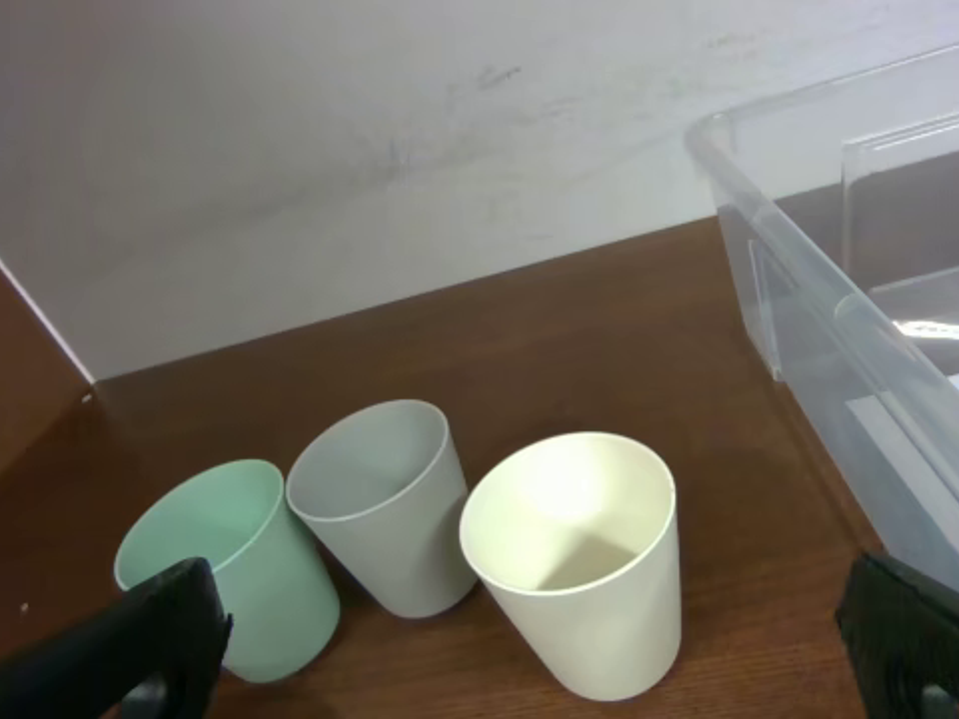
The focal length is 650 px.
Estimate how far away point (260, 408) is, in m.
0.54
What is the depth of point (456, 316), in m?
0.58
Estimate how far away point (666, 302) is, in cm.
49.8
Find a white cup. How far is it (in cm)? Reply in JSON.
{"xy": [374, 476], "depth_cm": 33.2}
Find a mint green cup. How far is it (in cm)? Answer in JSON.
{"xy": [220, 520], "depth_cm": 32.5}
